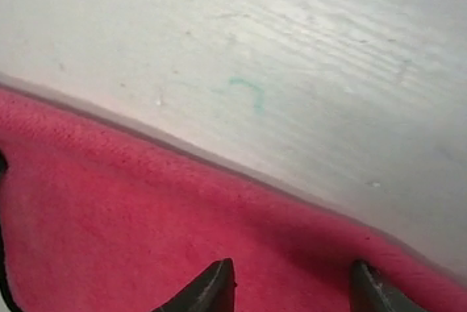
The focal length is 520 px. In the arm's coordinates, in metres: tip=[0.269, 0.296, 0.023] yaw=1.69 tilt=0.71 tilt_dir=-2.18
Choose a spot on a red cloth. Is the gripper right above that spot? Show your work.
Red cloth: at (101, 203)
Spot straight below the gripper: (310, 257)
Error right in the image ≈ -0.098 m
Error up in the image ≈ -0.005 m (measured parallel to the ground, though from here the point appears above the landing spot)
Image right, in the arm's axes = (cos(yaw), sin(yaw)) = (cos(1.69), sin(1.69)) = (-0.119, 0.993)
Image up, in the arm's axes = (-sin(yaw), cos(yaw)) = (-0.993, -0.119)
Move = error right · image right + error up · image up = -0.098 · (-0.119, 0.993) + (-0.005) · (-0.993, -0.119) = (0.017, -0.097) m
Goal = tip + move = (0.269, 0.296) + (0.017, -0.097) = (0.286, 0.199) m
Distance to move = √(0.017² + (-0.097)²) = 0.098 m
Lined up (within 0.02 m)? 0.098 ≥ 0.02, so no
